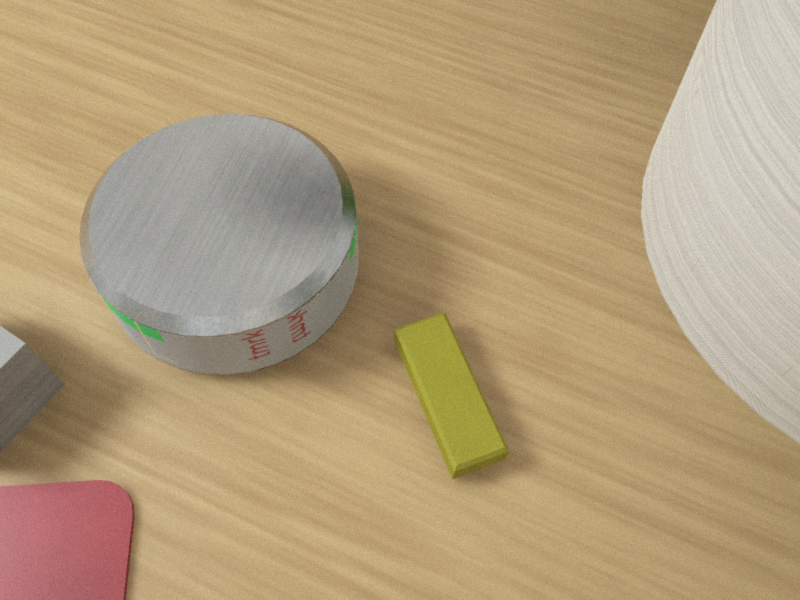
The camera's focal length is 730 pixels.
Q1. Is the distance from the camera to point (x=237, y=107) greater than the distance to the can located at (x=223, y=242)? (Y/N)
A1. Y

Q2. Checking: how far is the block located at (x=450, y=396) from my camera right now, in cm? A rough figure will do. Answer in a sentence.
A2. Measured from the camera, the block located at (x=450, y=396) is 22 cm away.

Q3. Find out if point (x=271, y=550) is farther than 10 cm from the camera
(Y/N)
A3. Y

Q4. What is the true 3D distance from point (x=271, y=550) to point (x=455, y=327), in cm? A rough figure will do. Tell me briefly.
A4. Straight-line distance, point (x=271, y=550) to point (x=455, y=327): 9 cm.

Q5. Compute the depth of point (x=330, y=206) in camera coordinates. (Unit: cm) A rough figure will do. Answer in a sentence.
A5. The camera sees point (x=330, y=206) at a depth of 22 cm.

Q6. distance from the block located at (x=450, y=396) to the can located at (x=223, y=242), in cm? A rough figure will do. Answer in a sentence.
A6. The block located at (x=450, y=396) and the can located at (x=223, y=242) sit about 8 cm from each other.

